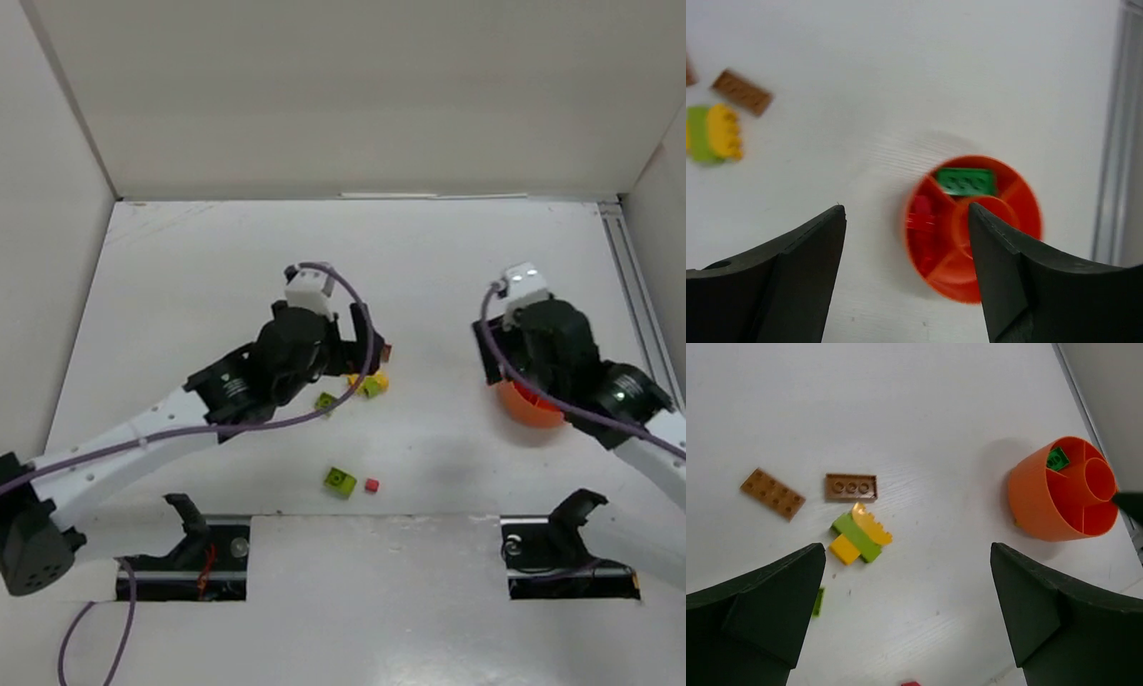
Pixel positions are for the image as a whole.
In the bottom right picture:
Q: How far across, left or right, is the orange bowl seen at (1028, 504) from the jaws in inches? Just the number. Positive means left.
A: -6.5
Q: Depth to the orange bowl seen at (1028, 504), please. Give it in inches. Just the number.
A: 15.5
